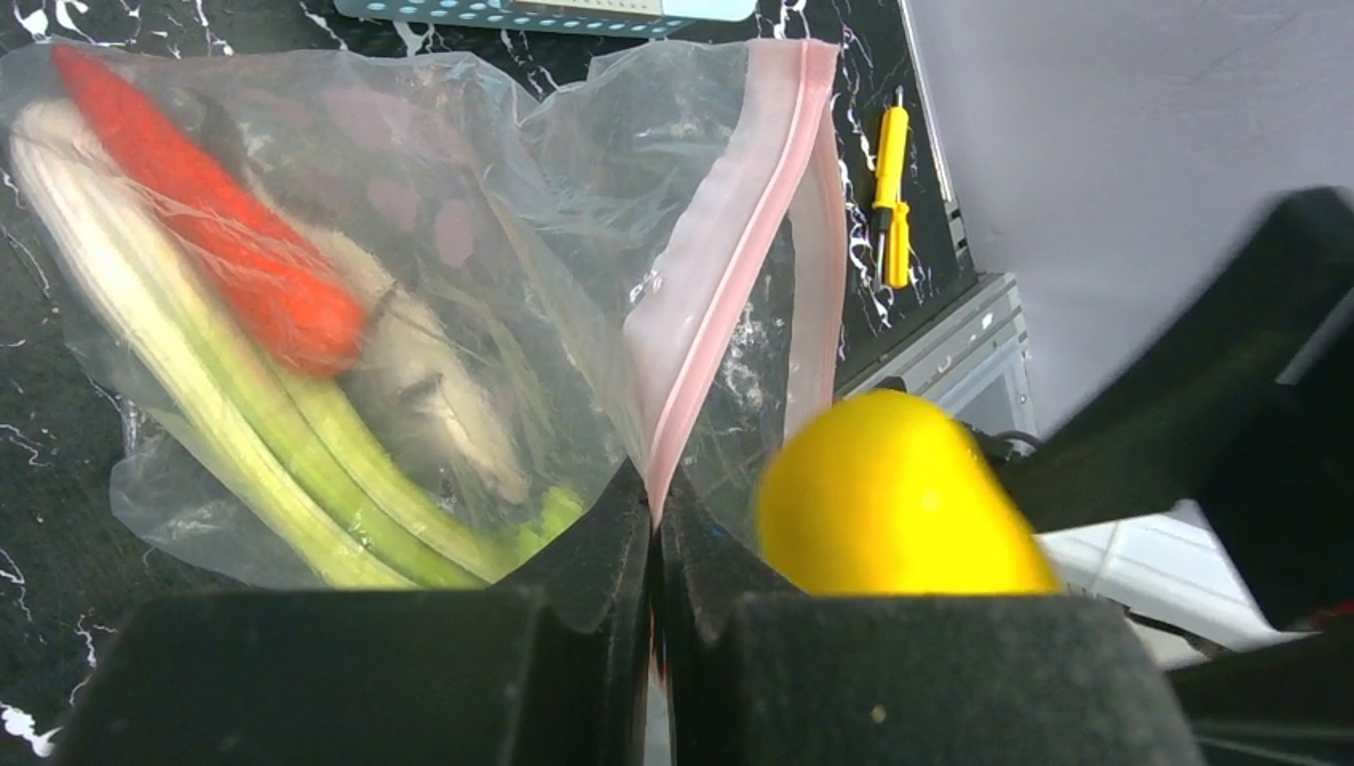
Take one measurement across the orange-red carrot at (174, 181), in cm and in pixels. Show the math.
Physical size ≈ 16.6 cm
Endpoints: (55, 62), (354, 361)
Size in pixels = sqrt((354 - 55)^2 + (361 - 62)^2) = 423 px
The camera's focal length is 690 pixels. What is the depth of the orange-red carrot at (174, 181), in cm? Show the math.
Depth = focal length * physical size / size in pixels = 690 * 16.6 / 423 = 27.1 cm
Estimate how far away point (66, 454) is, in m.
0.291
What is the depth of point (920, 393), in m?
0.622
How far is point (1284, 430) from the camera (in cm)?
15.3
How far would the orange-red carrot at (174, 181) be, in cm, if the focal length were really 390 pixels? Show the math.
Depth = focal length * physical size / size in pixels = 390 * 16.6 / 423 = 15.3 cm
